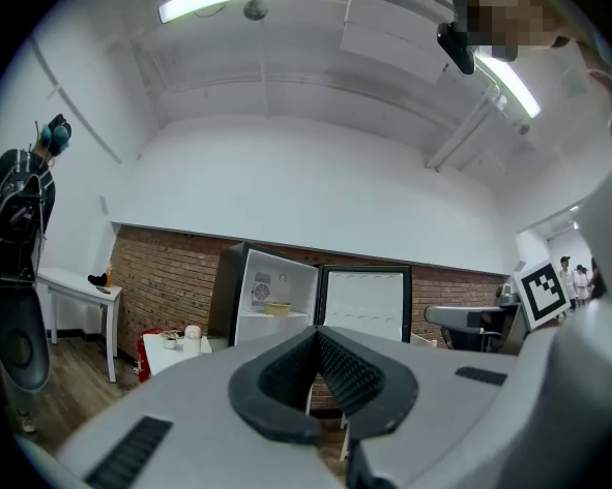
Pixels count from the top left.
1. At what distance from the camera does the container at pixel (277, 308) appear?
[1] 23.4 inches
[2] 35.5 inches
1
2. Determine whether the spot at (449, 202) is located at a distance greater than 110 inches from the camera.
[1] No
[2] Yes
1
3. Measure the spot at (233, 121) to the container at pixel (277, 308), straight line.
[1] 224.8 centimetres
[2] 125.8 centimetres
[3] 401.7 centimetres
1
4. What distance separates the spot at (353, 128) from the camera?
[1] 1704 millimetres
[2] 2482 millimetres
1
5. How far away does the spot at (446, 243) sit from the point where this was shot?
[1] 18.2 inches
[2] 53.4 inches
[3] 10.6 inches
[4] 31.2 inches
2
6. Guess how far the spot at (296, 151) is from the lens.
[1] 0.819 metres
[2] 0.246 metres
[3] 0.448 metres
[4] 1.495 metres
4
